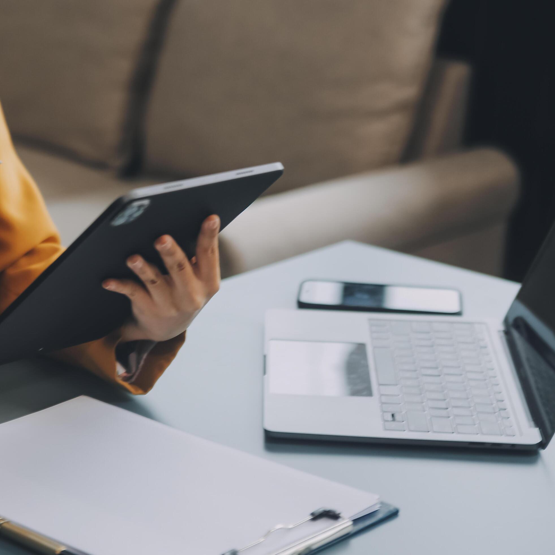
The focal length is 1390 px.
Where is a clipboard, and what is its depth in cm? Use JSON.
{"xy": [128, 487], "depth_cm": 90.3}
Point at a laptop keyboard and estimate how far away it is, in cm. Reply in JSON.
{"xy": [438, 379], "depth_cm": 107.0}
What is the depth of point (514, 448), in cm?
97.6
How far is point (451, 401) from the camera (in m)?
1.028
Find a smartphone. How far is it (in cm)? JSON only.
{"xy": [378, 298], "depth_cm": 125.5}
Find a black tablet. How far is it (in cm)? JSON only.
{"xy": [104, 258], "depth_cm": 98.0}
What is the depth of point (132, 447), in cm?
95.6
